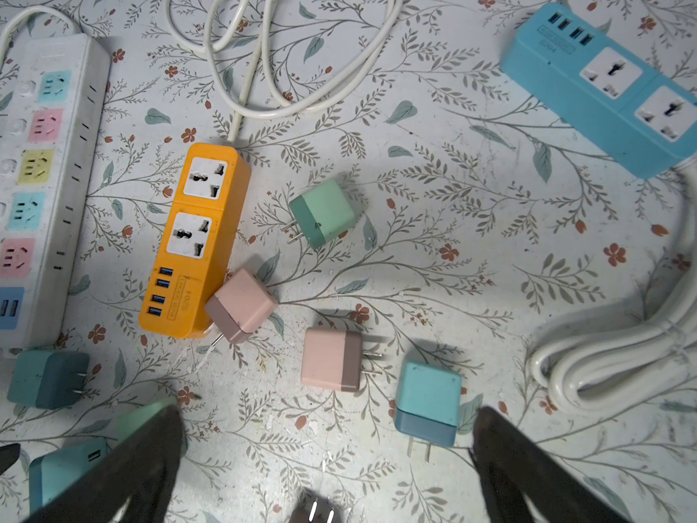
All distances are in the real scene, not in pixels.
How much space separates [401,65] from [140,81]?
28.7 centimetres

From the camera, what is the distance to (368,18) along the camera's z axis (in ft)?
1.02

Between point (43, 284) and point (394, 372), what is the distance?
1.037ft

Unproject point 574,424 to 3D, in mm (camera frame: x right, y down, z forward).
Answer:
(166, 112, 230)

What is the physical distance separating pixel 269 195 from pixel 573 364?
271 millimetres

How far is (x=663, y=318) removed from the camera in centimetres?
21.9

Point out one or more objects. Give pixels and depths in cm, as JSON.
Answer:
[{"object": "pink cube-shaped plastic plug", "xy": [332, 364], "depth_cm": 22.1}]

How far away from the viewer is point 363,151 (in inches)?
11.08

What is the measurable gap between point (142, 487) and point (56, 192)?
30.9 cm

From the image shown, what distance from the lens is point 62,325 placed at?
26.4 cm

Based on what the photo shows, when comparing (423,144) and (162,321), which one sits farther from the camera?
(423,144)

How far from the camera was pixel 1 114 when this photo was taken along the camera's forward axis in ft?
1.04

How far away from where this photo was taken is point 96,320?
0.26 m

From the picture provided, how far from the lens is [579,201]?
26.2cm

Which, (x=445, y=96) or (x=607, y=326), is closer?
(x=607, y=326)

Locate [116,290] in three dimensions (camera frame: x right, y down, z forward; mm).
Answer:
(-222, 26, 268)

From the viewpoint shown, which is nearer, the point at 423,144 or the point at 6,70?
the point at 423,144

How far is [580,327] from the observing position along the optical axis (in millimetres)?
243
